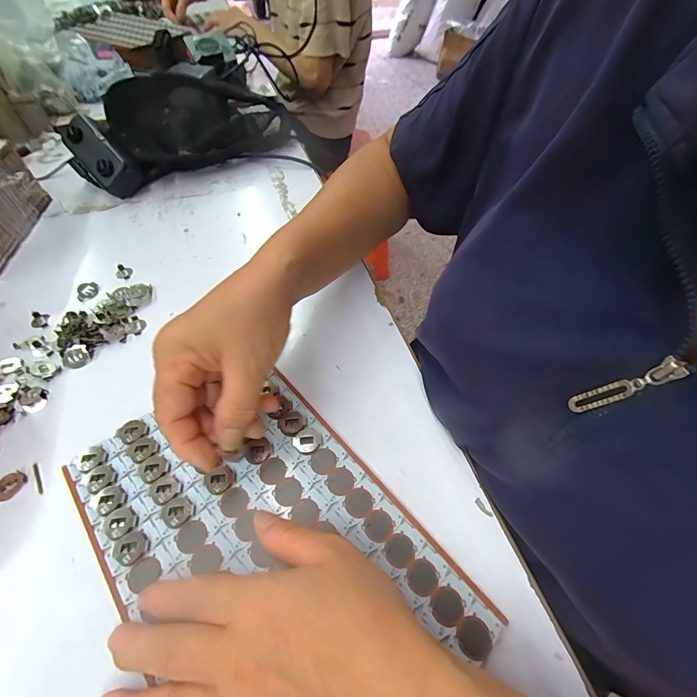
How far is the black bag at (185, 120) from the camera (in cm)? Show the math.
Edge pixels: (111, 134), (277, 102)
Physical size ≈ 23.8 cm
Size in pixels = √((277 − 111)² + (134 − 102)²) = 169 px
Focal length ≈ 350 px
Distance = focal length × physical size ÷ size in pixels = 350 × 23.8 ÷ 169 = 49.3 cm
